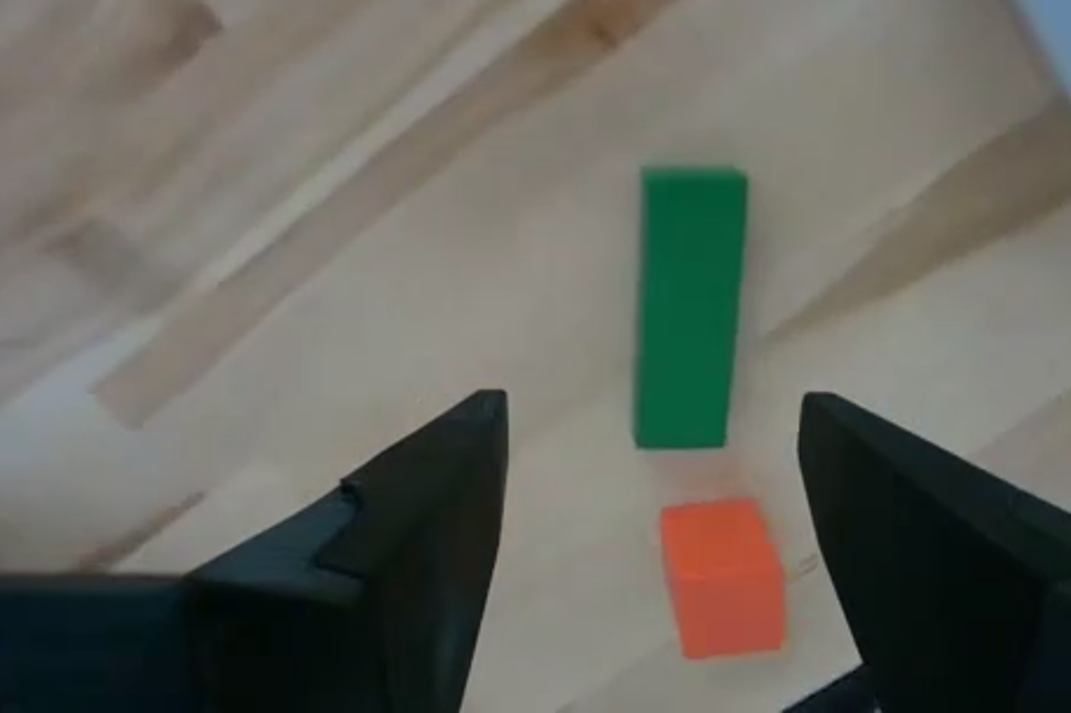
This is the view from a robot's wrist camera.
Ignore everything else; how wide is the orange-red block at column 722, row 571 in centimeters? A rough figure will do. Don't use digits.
Three centimetres
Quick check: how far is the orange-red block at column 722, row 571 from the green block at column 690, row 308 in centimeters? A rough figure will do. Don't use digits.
Seven centimetres
